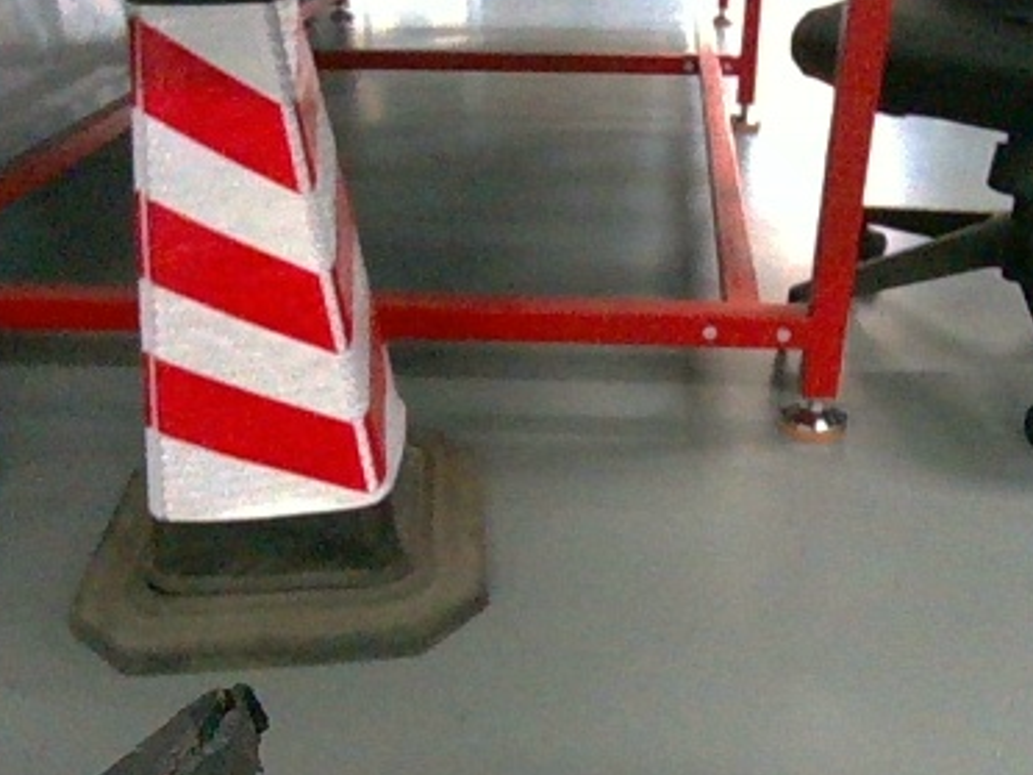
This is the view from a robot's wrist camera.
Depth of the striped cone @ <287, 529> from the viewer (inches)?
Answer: Around 38.7in.
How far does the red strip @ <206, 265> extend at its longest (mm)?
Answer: Around 152mm, longest side.
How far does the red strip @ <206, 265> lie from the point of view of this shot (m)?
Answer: Roughly 0.884m from the viewpoint.
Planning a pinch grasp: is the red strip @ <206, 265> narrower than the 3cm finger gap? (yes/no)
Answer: No
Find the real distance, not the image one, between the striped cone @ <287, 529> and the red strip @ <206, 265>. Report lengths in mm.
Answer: roughly 240mm
